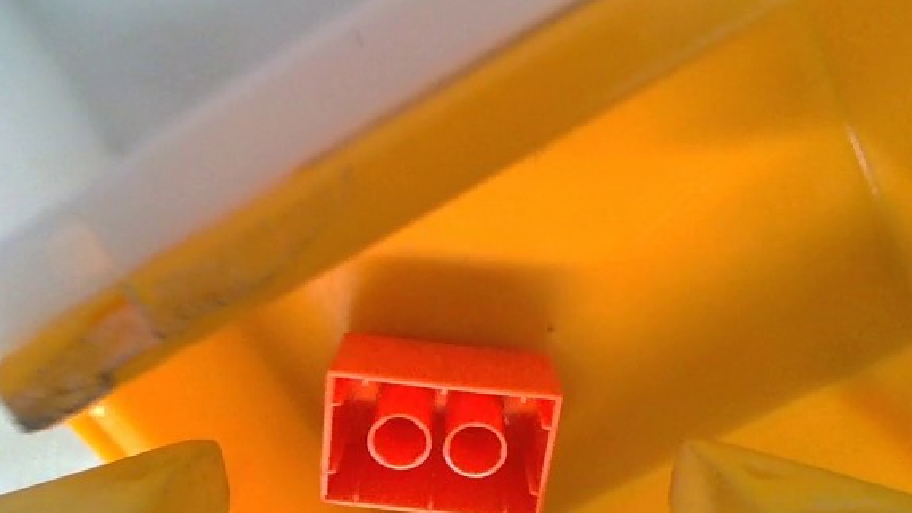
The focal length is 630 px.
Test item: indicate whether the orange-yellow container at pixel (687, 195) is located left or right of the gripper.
The orange-yellow container at pixel (687, 195)? right.

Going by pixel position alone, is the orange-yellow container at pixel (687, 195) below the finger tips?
No.

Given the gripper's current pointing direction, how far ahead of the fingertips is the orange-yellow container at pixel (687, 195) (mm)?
60 millimetres ahead.

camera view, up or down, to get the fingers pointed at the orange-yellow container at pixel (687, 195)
In the picture, up.

